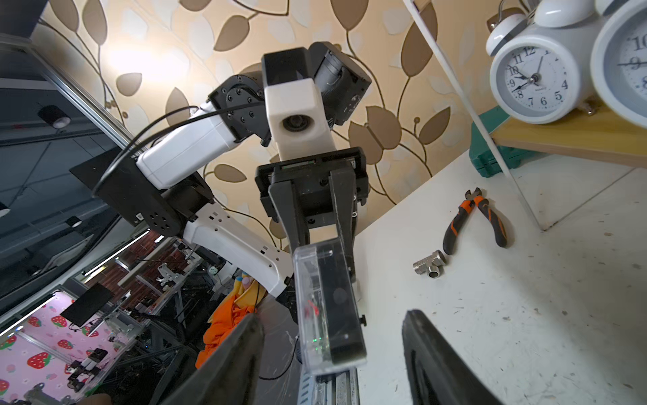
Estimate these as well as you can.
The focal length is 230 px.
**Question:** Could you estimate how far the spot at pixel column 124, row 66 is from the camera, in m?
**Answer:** Estimated at 0.606 metres.

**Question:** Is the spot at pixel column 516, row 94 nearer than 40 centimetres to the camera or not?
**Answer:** yep

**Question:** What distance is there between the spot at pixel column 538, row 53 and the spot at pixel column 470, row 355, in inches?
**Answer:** ~11.9 inches

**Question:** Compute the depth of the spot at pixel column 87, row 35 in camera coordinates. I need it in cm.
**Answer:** Depth: 58.3 centimetres.

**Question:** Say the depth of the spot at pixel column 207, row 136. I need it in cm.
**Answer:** Depth: 29.5 centimetres.

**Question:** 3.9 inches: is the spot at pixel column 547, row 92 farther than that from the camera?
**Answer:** yep

